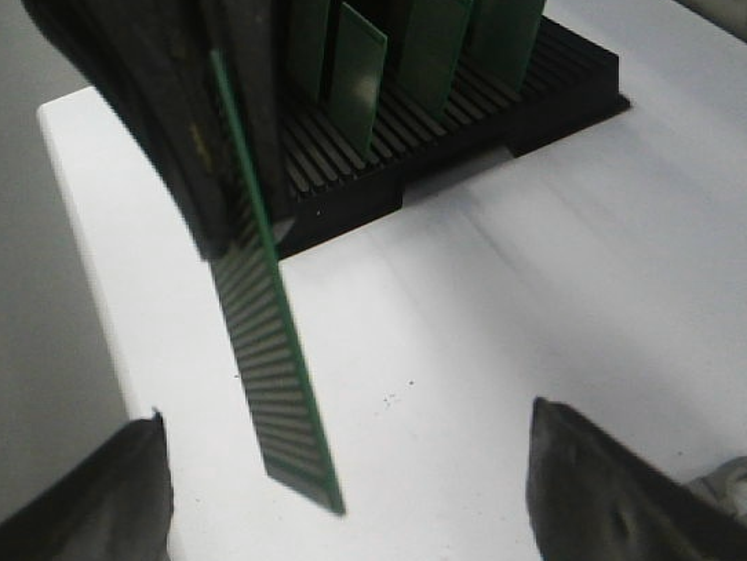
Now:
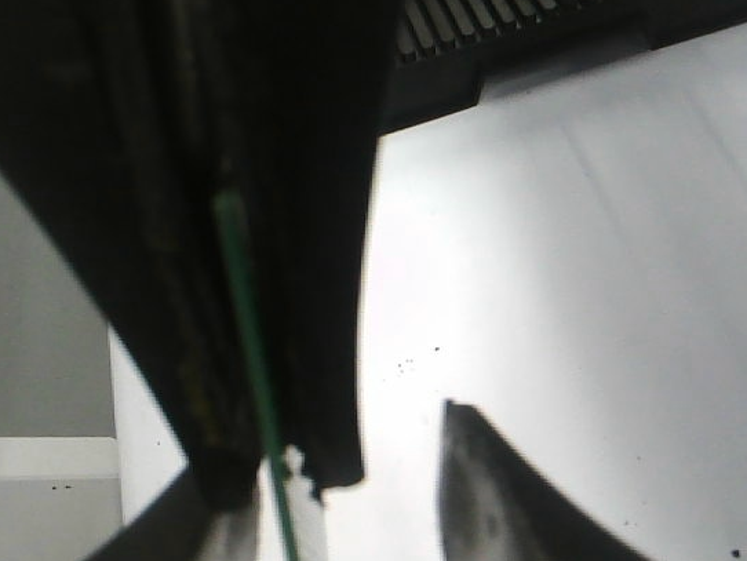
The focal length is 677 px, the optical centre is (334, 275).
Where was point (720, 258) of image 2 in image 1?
[594, 287]
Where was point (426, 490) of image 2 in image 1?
[426, 486]
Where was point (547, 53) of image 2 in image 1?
[445, 165]
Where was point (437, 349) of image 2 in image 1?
[411, 383]
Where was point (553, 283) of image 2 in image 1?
[485, 322]
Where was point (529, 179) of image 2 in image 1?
[451, 253]
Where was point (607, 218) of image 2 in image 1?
[512, 272]
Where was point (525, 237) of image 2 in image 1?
[457, 293]
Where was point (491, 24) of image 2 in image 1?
[403, 149]
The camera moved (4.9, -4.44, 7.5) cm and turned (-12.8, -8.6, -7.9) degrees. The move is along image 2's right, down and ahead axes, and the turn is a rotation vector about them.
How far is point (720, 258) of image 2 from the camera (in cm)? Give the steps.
Same point in image 1: (594, 287)
Lens distortion: small
Corrected for the turn = (594, 287) rotated by (12.8, 8.6, 7.9) degrees = (730, 176)
Disparity in y = 176 - 258 = -82 px
Pixels from centre = 176 - 275 = -99 px
Depth = (focal length * move down - pixels from centre * move ahead) / disparity = (677 * (-4.44) - (-99) * 7.5) / (-82) = (-3005.88 - (-742.5)) / (-82) = -2263.38 / (-82) = 27.6 cm
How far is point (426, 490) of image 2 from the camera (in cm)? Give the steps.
Same point in image 1: (426, 486)
Lens distortion: small
Corrected for the turn = (426, 486) rotated by (12.8, 8.6, 7.9) degrees = (506, 349)
Disparity in y = 349 - 490 = -141 px
Pixels from centre = 349 - 275 = 74 px
Depth = (focal length * move down - pixels from centre * move ahead) / disparity = (677 * (-4.44) - 74 * 7.5) / (-141) = (-3005.88 - 555) / (-141) = -3560.88 / (-141) = 25.3 cm
